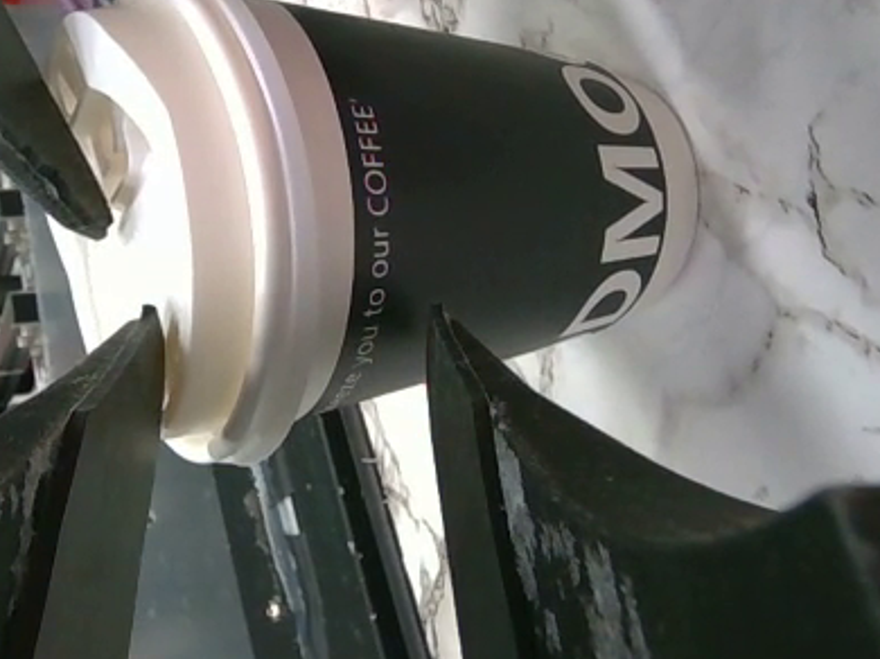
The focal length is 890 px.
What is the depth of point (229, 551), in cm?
44.4
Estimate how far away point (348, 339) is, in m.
0.142
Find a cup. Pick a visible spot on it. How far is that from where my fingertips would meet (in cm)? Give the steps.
Where the fingertips would meet: pixel (297, 343), depth ≈ 14.9 cm
Cup: pixel (319, 177), depth ≈ 13.3 cm
Forward = object depth - fingertip depth = 13.3 - 14.9 = -1.6 cm
Right of the fingertips ≈ 0.4 cm
Down from the fingertips ≈ -2.7 cm
Distance = √(forward² + right² + down²) = √((-1.6)² + 0.4² + (-2.7)²) = 3.2 cm
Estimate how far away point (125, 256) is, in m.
0.159
